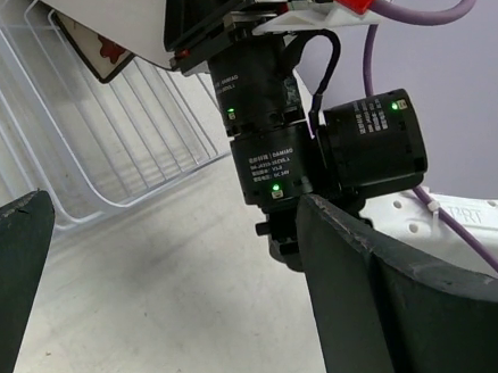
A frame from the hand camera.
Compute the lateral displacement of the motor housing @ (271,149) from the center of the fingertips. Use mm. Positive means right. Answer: +60
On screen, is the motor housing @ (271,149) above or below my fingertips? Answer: above
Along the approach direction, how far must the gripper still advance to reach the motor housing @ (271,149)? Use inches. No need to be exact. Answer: 4
